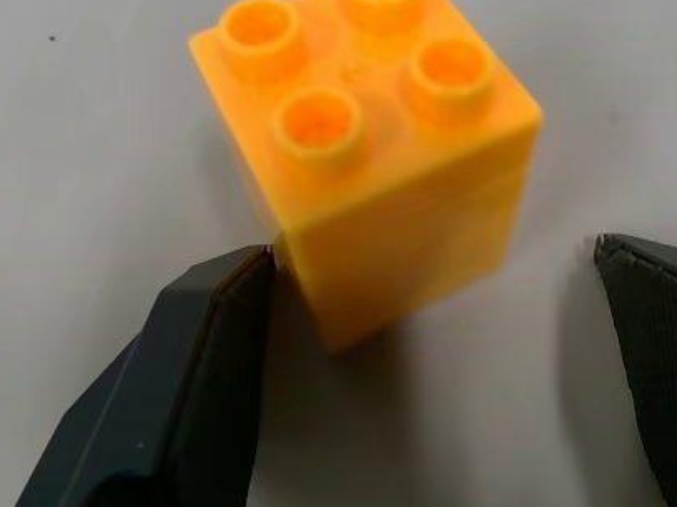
excess range of point (576, 328) relative to the yellow-orange cube seen at (366, 170)	2 cm
point (478, 396) distance from viewpoint	9 cm
point (576, 328)–the yellow-orange cube seen at (366, 170) distance	4 cm
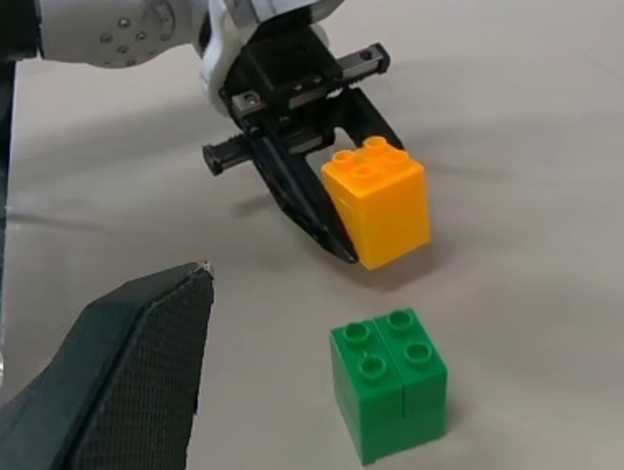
excess range of point (466, 253) relative to point (175, 276)	19 cm
point (66, 246) distance from viewpoint	32 cm
point (427, 350)–point (272, 114) distance	14 cm
